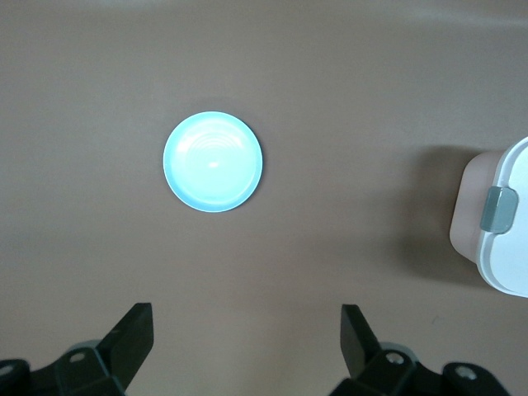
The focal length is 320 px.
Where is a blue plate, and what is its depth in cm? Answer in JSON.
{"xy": [211, 154], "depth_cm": 60.1}
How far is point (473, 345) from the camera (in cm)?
63.5
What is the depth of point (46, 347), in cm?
66.9
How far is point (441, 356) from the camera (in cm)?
64.0
